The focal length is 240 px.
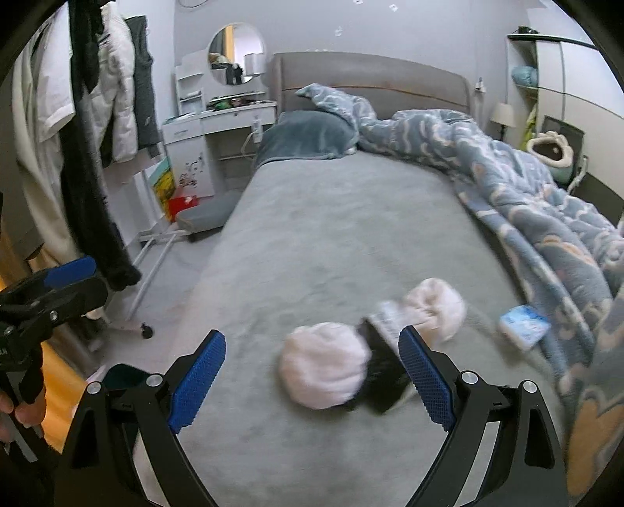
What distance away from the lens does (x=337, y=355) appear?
15.3 cm

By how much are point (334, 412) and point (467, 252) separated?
327mm

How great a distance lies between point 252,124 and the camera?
1280 millimetres

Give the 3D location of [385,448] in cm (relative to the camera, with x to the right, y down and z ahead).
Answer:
(5.7, 14.4, 13.8)

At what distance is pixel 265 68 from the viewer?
1.187 meters

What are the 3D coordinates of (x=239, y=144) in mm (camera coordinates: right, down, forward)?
(-528, -876, 1563)

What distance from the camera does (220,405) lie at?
17.3cm

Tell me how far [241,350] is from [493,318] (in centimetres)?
29.6

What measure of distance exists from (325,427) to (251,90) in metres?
1.869

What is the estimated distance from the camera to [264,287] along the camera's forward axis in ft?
0.970

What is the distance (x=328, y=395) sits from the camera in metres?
0.146

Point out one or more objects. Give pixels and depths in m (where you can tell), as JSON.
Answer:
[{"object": "small blue-and-white packet", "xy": [525, 326]}, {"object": "grey bed", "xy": [332, 242], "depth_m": 0.368}, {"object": "crumpled white wad", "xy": [324, 365], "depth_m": 0.154}, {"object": "blue patterned duvet", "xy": [527, 195]}]

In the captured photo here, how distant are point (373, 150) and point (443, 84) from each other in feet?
3.990

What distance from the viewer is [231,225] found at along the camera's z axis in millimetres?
462

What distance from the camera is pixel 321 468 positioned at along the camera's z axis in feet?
0.423

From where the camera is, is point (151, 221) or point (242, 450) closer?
point (242, 450)

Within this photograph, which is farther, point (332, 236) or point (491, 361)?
point (332, 236)

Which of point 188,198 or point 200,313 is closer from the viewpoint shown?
point 200,313
